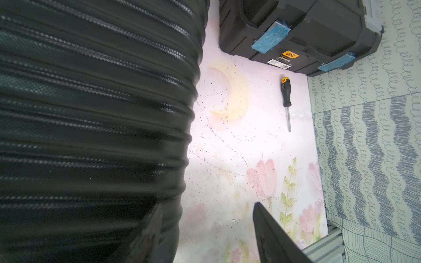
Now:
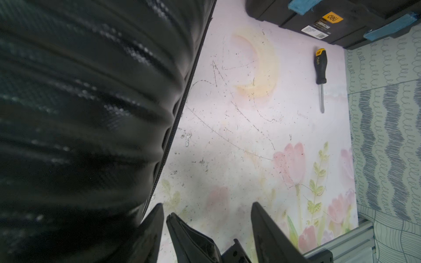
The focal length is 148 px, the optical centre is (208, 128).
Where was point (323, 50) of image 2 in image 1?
[287, 79]
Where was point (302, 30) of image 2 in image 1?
[268, 62]
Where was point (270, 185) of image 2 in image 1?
[244, 199]
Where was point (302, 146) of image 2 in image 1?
[273, 162]
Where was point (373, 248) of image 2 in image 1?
[343, 254]
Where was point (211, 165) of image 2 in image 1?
[188, 183]
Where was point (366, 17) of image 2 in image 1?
[315, 55]
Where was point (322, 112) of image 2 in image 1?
[290, 131]
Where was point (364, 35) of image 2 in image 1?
[318, 67]
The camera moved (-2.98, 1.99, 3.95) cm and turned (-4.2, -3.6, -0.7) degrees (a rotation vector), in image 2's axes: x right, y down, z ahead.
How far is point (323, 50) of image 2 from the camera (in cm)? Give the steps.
Same point in image 1: (287, 79)
Lens distortion: small, but non-square pixels can throw off triangulation
Depth by eye ≈ 38.8 cm
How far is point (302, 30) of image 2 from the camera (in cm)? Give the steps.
Same point in image 1: (268, 62)
Lens distortion: small, but non-square pixels can throw off triangulation
Depth by eye ≈ 37.1 cm
